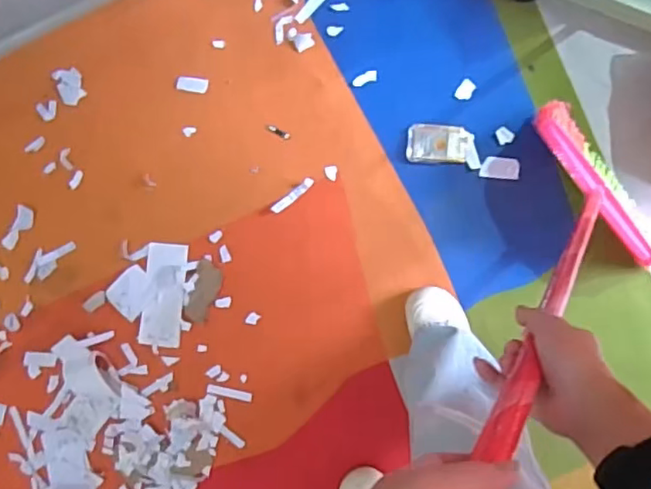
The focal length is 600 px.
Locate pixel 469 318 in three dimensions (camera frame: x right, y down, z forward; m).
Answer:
(0.269, 0.138, 1.118)

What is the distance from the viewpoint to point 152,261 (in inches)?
46.47

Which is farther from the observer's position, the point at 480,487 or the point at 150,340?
the point at 150,340

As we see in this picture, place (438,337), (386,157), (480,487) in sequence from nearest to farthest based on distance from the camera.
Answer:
1. (480,487)
2. (438,337)
3. (386,157)

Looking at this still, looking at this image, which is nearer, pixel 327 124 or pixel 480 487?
pixel 480 487

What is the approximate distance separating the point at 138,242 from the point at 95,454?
0.425 metres

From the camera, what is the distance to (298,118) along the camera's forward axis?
1160 millimetres

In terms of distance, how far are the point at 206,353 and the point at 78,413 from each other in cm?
28.4

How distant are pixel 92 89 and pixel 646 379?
1.197 meters

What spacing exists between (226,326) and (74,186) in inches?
16.61

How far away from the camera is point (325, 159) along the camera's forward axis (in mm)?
1150

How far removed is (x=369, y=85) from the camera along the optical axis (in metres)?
1.150

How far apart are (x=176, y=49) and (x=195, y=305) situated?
1.664 feet

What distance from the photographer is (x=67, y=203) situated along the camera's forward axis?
1210 mm

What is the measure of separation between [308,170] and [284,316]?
11.18 inches

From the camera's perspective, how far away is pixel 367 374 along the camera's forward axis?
1.127 metres

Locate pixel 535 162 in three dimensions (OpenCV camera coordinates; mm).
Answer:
(382, -150, 1091)

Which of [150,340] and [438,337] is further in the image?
[150,340]

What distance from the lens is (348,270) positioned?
1148 mm

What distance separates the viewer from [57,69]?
3.986 ft

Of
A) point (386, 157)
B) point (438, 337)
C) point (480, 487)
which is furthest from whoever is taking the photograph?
point (386, 157)

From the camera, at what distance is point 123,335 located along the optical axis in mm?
1182

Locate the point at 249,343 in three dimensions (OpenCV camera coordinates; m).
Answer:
(-0.148, 0.191, 1.161)
